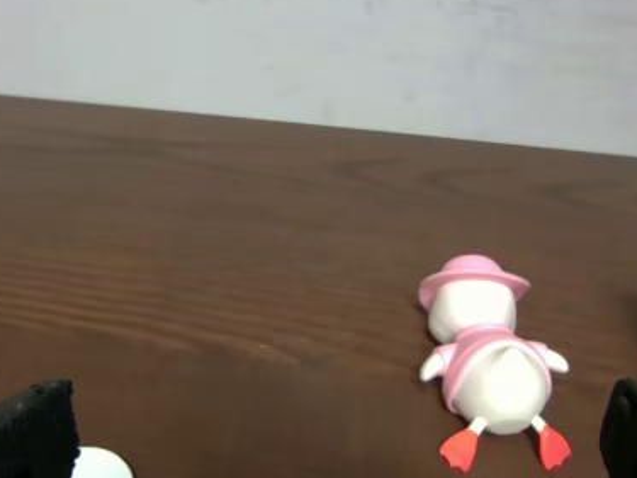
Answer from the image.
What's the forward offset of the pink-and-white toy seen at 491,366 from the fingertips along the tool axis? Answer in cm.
Roughly 14.0 cm
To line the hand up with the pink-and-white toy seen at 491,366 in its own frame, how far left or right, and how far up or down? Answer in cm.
Right 7.8 cm, then down 11.4 cm
